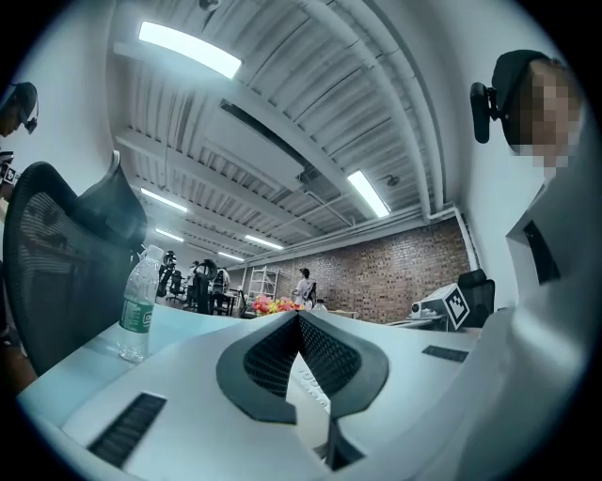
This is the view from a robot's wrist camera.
Behind pixel (423, 210), at a greater camera distance, sits pixel (218, 259), by 8ft.
Relative to the camera, pixel (198, 248) sits at a depth of 14ft.
Comparing pixel (403, 255) and pixel (313, 253), the smaller distance from the camera belongs to pixel (403, 255).
